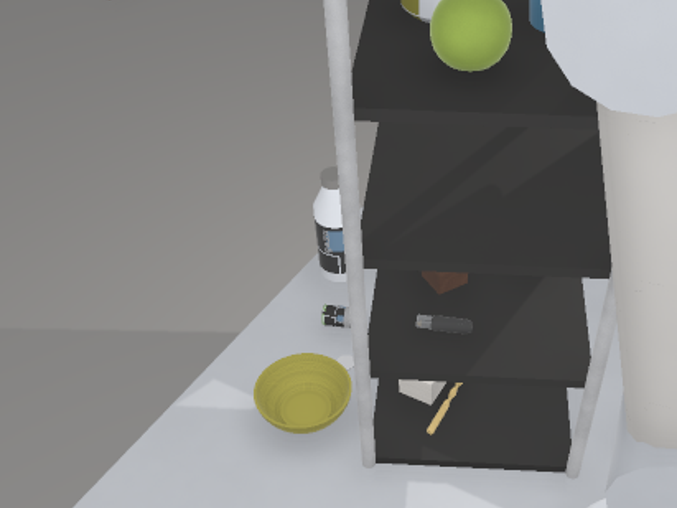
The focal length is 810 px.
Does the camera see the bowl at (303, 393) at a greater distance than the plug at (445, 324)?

yep

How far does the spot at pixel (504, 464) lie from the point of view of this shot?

84.0 cm

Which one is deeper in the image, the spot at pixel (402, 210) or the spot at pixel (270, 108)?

the spot at pixel (270, 108)

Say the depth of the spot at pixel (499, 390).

91.8 cm

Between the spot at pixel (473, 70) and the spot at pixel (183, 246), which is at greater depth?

the spot at pixel (183, 246)

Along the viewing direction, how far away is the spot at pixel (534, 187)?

74.2 cm

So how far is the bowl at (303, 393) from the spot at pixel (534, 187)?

37.3 cm

